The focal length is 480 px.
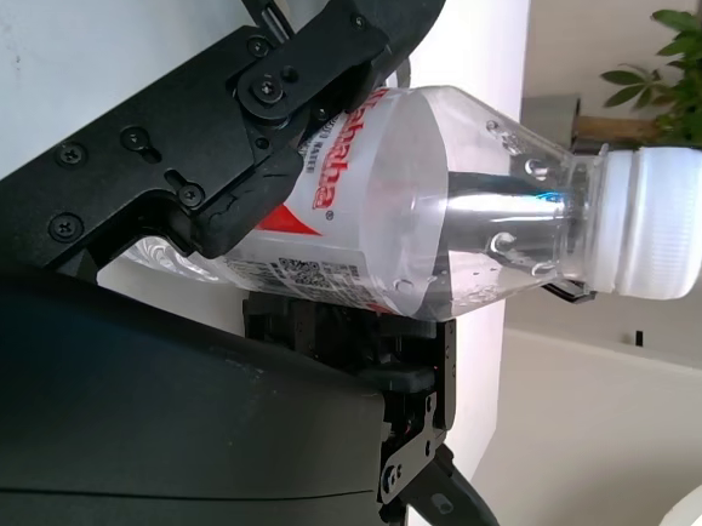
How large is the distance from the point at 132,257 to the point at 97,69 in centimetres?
6.5

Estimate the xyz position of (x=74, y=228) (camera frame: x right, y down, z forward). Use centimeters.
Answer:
(-3.9, -0.5, 6.7)

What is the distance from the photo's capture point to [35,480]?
4.7cm

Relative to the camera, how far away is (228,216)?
0.256 ft

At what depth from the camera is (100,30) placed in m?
0.154

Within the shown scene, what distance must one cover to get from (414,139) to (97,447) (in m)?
0.072

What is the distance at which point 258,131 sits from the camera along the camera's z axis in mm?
80

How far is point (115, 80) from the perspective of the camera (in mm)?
161

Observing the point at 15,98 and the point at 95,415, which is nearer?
the point at 95,415

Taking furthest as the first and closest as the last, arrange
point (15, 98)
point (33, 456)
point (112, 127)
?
point (15, 98) → point (112, 127) → point (33, 456)

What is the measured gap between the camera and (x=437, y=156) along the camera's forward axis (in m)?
0.094

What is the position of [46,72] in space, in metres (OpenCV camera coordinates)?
(-0.092, -0.058, 0.143)

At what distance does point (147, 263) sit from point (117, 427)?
139mm

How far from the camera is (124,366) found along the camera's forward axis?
2.14 inches

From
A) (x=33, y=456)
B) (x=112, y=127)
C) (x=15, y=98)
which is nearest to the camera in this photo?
(x=33, y=456)

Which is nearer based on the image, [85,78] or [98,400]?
[98,400]

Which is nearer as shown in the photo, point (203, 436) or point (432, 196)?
point (203, 436)

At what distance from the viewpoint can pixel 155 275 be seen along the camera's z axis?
0.190 metres

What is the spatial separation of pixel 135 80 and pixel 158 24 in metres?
0.023

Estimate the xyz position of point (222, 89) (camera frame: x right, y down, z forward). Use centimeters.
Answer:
(-2.1, -2.8, 7.8)

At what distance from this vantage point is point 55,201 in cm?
6.6
